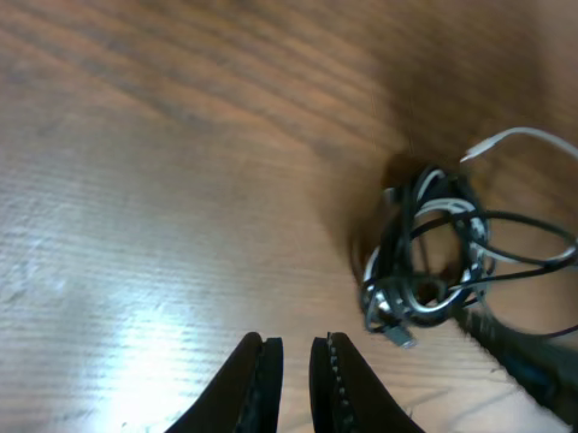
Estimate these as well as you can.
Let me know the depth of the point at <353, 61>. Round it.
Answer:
Around 24 centimeters.
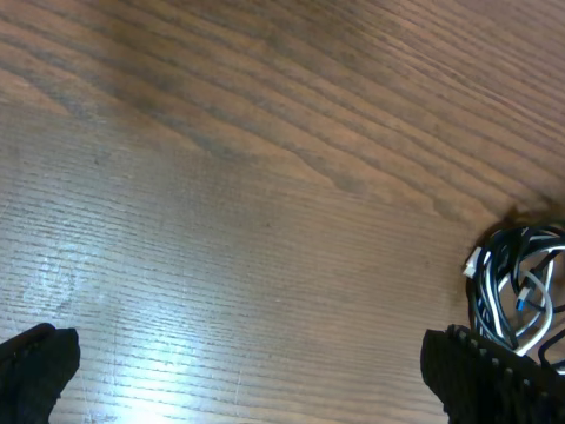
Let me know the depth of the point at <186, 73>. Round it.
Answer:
Around 21 centimeters.
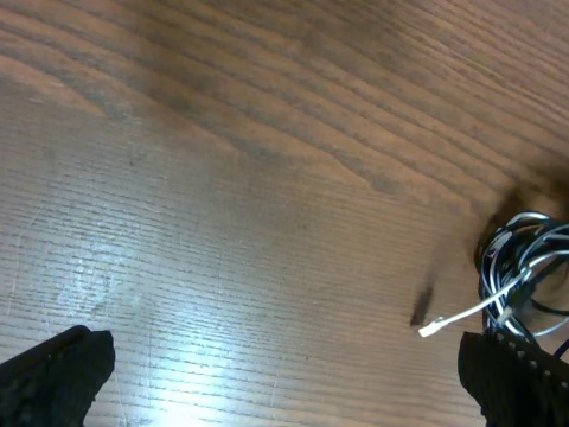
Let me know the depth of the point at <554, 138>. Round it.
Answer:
Around 28 centimeters.
